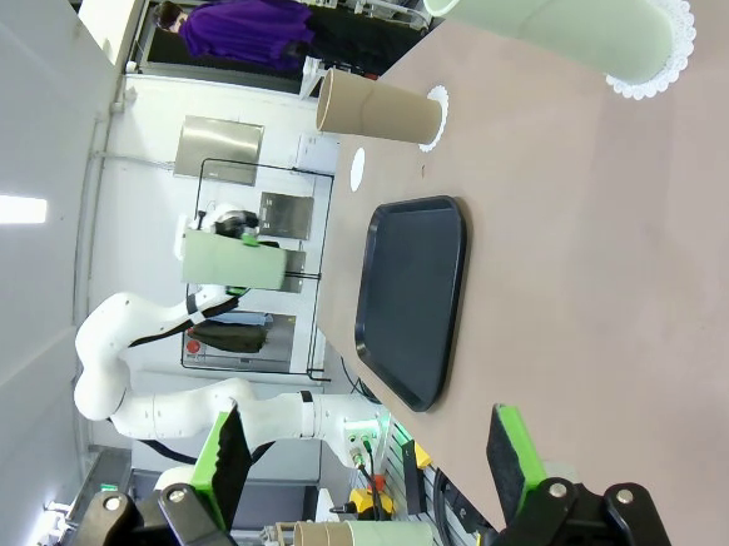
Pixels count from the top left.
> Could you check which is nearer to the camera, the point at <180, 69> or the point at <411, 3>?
The point at <411, 3> is the nearer one.
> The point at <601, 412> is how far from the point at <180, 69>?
The distance is about 4.61 meters.
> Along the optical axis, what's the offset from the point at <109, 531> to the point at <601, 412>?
0.20 meters.
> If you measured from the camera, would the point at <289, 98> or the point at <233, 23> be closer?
The point at <233, 23> is nearer.
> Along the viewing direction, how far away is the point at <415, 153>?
The camera is 0.67 meters from the point at <415, 153>.
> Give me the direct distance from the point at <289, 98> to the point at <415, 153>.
I get 3.95 meters.
